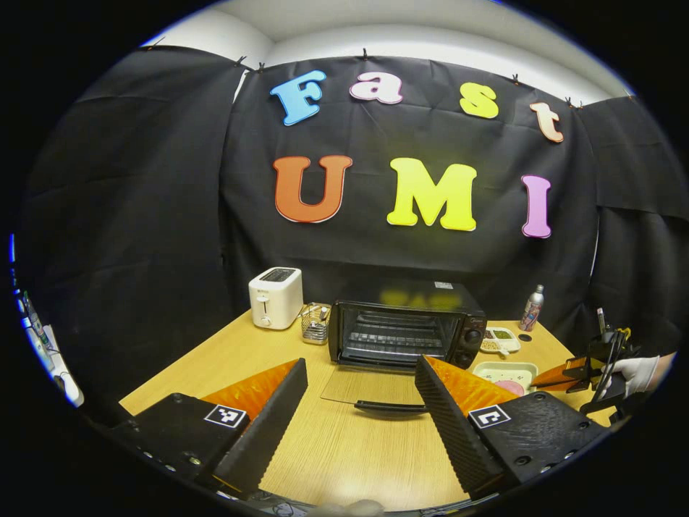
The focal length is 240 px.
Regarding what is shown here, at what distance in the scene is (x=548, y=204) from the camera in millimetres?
637

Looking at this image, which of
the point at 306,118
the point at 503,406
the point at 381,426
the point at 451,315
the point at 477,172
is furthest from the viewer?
the point at 306,118

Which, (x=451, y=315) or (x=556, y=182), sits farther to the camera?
(x=556, y=182)

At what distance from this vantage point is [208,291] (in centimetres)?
80.8

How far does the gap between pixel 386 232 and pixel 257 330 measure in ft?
1.84

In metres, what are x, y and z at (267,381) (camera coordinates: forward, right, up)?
(0.106, -0.045, -0.076)

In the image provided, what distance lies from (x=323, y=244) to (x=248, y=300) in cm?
44.6

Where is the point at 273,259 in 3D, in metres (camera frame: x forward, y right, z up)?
(0.882, -0.282, -0.004)

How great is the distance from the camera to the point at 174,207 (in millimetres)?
614

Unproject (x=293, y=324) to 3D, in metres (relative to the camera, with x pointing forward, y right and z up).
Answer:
(0.684, -0.163, -0.230)

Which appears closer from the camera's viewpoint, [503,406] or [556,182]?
[503,406]

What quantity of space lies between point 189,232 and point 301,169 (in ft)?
1.63

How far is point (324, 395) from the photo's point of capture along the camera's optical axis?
15.30 inches

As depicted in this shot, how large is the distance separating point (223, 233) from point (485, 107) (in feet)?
4.12

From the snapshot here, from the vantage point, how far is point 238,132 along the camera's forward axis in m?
0.75

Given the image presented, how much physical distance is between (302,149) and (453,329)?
34.10 inches

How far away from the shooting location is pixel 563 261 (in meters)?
0.65

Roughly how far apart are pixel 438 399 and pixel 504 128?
3.529ft

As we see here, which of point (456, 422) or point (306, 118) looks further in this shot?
point (306, 118)

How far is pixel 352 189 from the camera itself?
0.80m

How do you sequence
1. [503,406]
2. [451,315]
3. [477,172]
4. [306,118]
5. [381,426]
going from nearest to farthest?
[503,406] → [381,426] → [451,315] → [477,172] → [306,118]

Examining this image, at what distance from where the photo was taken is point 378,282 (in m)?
0.58

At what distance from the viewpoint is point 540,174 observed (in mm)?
630
